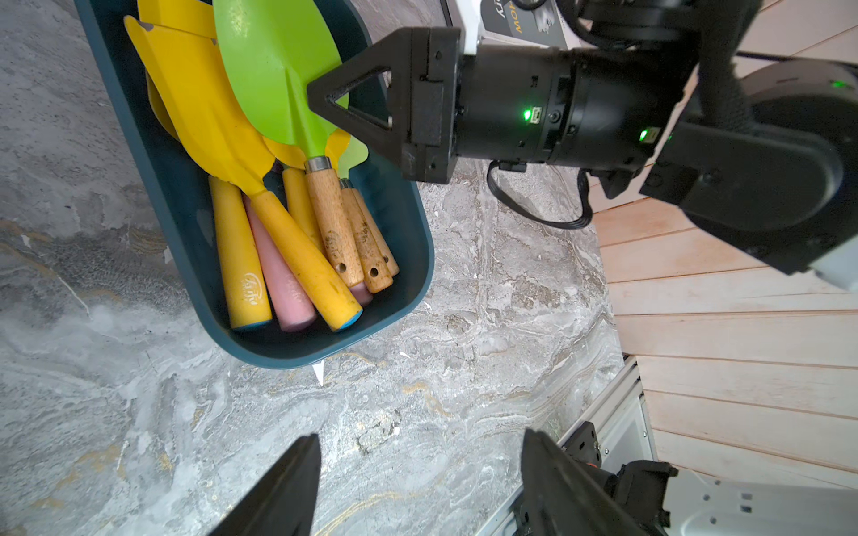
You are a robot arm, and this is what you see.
Operator: Relative to the shovel at <221, 140>, is the gripper positioned on the left or the right in this image?
1. right
2. left
Robot: 1
Operator: is the robot's hand on the left or right of the shallow teal plastic storage box at <397, 199> in this shot?
1. right
2. left
Robot: 1
